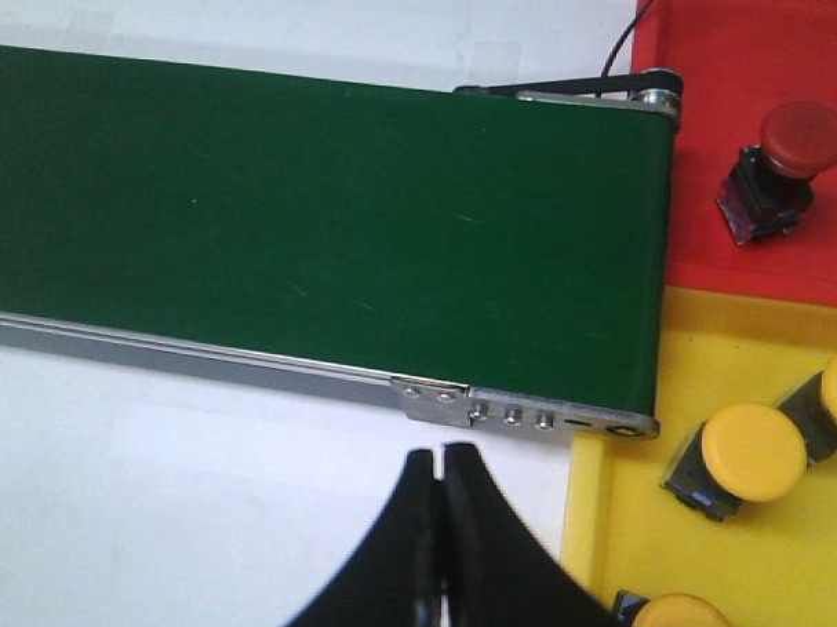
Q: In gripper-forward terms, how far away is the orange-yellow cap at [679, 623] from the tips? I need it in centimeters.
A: 9.1 cm
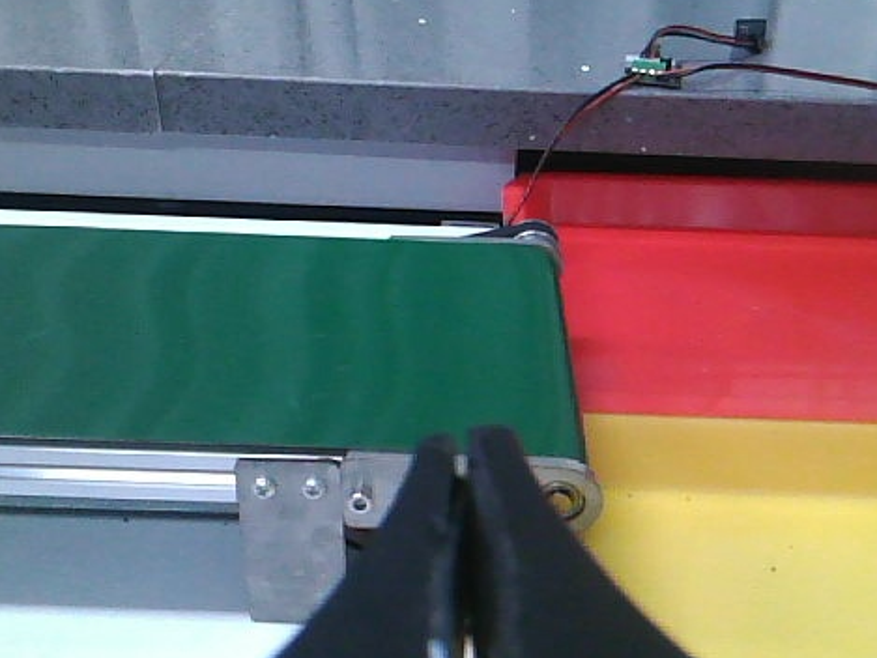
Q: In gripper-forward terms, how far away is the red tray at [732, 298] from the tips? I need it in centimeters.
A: 38.5 cm
